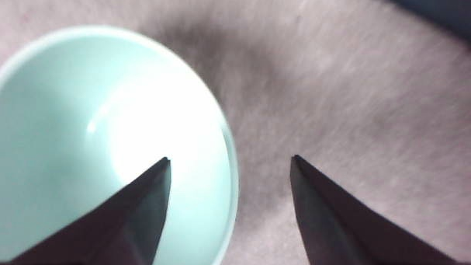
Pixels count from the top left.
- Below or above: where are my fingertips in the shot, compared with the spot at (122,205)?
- above
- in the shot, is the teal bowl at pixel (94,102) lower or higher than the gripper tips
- higher
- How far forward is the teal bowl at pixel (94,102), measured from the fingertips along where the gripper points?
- 71 mm
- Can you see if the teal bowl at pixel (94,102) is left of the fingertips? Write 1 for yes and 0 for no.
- 1
